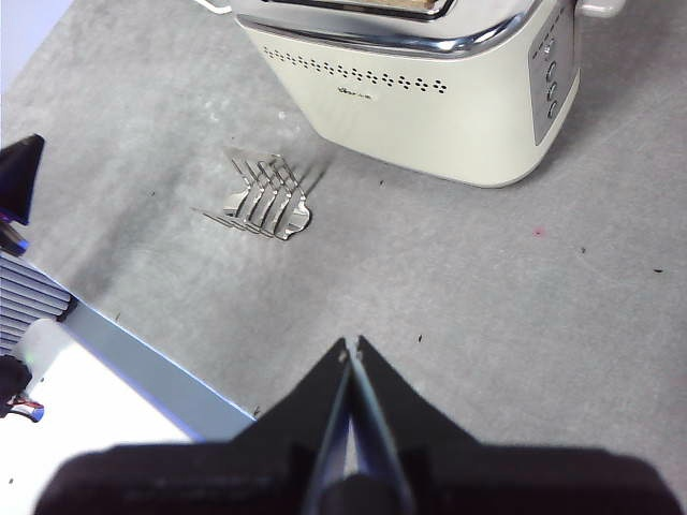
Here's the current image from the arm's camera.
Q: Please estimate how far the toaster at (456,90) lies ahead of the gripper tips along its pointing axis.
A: 23.2 cm
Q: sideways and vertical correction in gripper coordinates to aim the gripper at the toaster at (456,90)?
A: 6.8 cm right / 5.8 cm up
